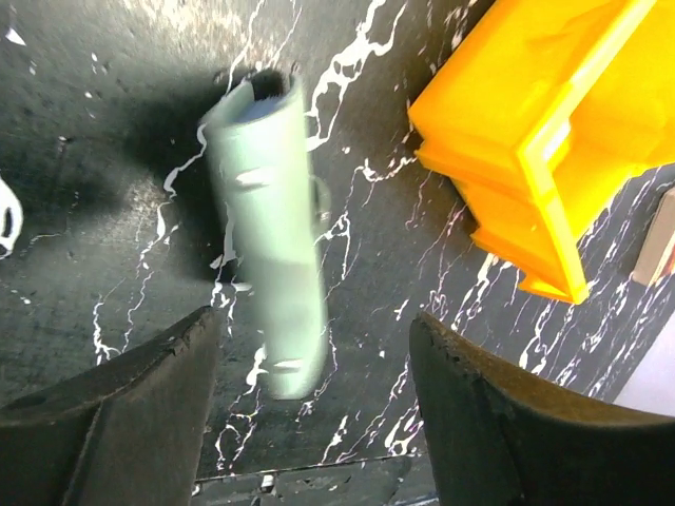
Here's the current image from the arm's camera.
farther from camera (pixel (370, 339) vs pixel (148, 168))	Pixel (370, 339).
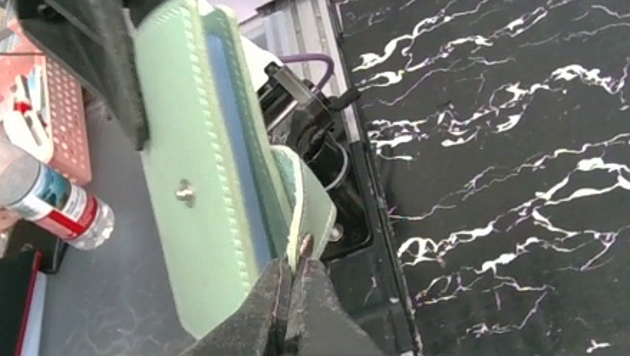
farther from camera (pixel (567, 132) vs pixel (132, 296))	Pixel (132, 296).
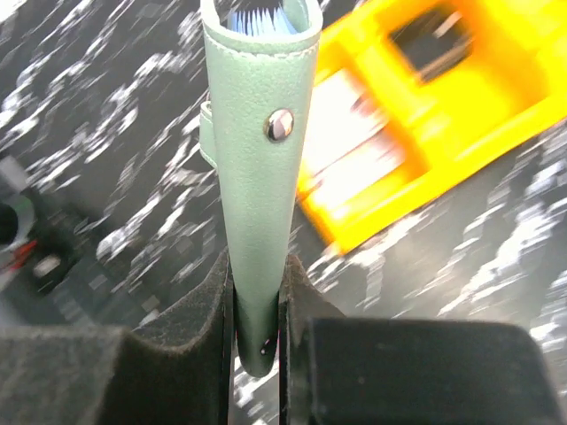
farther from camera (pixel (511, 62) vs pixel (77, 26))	Pixel (77, 26).
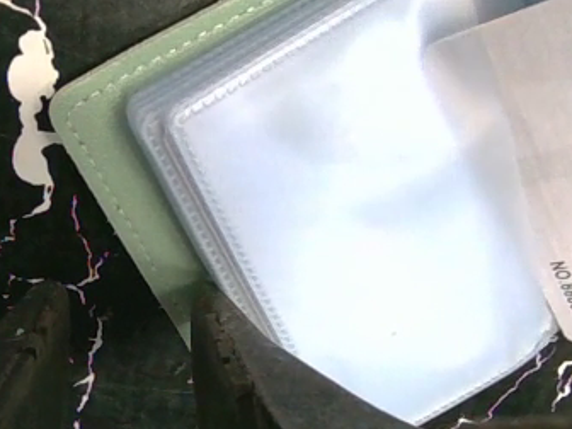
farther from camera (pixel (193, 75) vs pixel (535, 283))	Pixel (535, 283).
